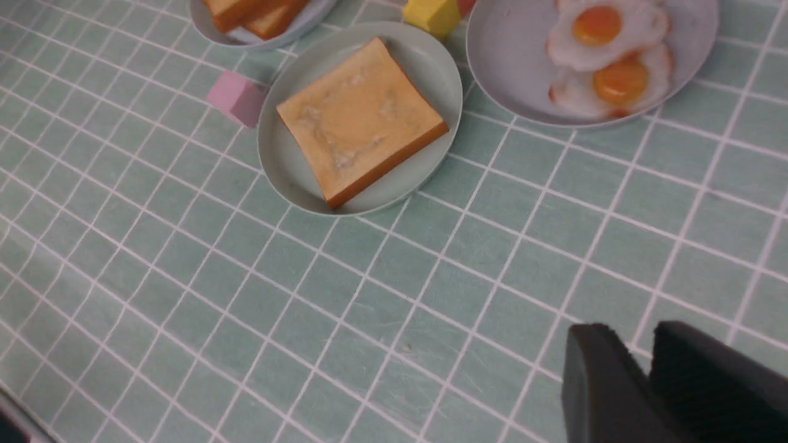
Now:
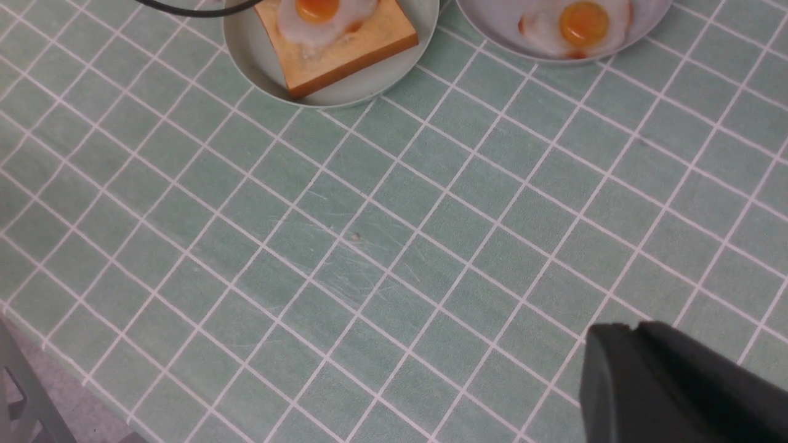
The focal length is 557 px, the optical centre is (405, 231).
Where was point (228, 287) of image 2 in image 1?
[284, 419]
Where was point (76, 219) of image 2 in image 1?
[139, 362]
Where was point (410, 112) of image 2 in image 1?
[448, 203]
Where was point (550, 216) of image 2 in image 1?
[620, 296]
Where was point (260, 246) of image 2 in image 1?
[311, 370]
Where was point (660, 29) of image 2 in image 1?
[708, 67]
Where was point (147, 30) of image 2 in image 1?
[192, 166]
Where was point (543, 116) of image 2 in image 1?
[592, 185]
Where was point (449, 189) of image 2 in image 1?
[501, 281]
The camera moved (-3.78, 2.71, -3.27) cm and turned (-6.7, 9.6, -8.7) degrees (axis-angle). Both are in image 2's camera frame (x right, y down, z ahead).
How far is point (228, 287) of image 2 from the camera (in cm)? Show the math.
Same point in image 1: (284, 419)
Lens distortion: small
Corrected for the turn = (284, 419) rotated by (6.7, -9.6, 8.7) degrees = (164, 329)
Parallax in x = 164 - 228 = -64 px
Pixels from centre = 164 - 405 = -241 px
Depth = (focal length × move right - pixels from centre × move ahead) / parallax = (557 × (-3.78) - (-241) × (-3.27)) / (-64) = (-2105.46 - 788.07) / (-64) = -2893.53 / (-64) = 45.2 cm
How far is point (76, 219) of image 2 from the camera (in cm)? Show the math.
Same point in image 1: (139, 362)
Lens distortion: small
Corrected for the turn = (139, 362) rotated by (6.7, -9.6, 8.7) degrees = (5, 252)
Parallax in x = 5 - 76 = -71 px
Pixels from centre = 5 - 405 = -400 px
Depth = (focal length × move right - pixels from centre × move ahead) / parallax = (557 × (-3.78) - (-400) × (-3.27)) / (-71) = (-2105.46 - 1308) / (-71) = -3413.46 / (-71) = 48.1 cm
